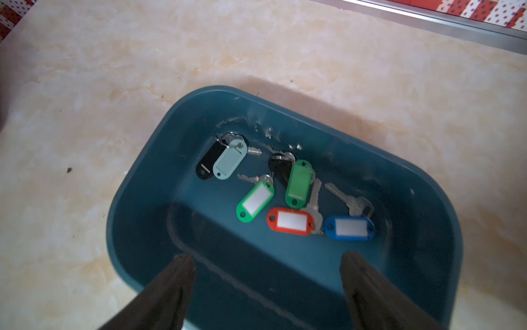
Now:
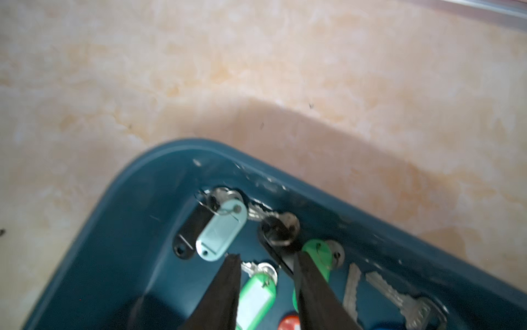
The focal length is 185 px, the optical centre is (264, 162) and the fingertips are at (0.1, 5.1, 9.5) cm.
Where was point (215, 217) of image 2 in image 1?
[226, 149]
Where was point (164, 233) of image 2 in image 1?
[188, 165]
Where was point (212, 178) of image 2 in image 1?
[224, 125]
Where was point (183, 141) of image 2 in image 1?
[212, 89]
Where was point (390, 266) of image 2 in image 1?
[342, 177]
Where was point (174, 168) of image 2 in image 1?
[203, 110]
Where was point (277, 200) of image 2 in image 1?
[269, 139]
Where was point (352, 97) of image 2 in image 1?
[320, 74]
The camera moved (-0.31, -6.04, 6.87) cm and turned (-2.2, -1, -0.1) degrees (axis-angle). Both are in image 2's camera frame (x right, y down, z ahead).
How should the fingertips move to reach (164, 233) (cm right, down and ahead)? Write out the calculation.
Same point in image 1: (188, 165)
Lens distortion: small
With the camera's turn undone = (188, 165) rotated by (2.2, 1, 0.1) degrees = (192, 158)
Disparity in y = 158 - 233 = -75 px
Pixels from centre = 158 - 162 = -4 px
Depth = (focal length · move down - pixels from centre · move ahead) / disparity = (185 · (-6.04) - (-4) · 6.87) / (-75) = (-1117.4 - (-27.48)) / (-75) = -1089.92 / (-75) = 14.5 cm
Right of the camera ≈ -7.9 cm
Down from the camera ≈ 5.2 cm
Offset = (right, down, depth) - fingertips = (-7.9, 5.2, 14.5) - (0.1, 5.1, 9.5) = (-8.0, 0.1, 5.0) cm
Would the fingertips close on that exact spot? no
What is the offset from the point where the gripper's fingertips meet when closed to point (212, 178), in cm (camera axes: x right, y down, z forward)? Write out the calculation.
Same point in image 1: (224, 125)
Lens distortion: small, but non-square pixels can throw off triangulation
Depth by eye ≈ 14.5 cm
Right of the camera ≈ -4.1 cm
Down from the camera ≈ 1.1 cm
Offset = (right, down, depth) - fingertips = (-4.1, 1.1, 14.5) - (0.1, 5.1, 9.5) = (-4.2, -4.0, 5.0) cm
Would the fingertips close on that exact spot? no
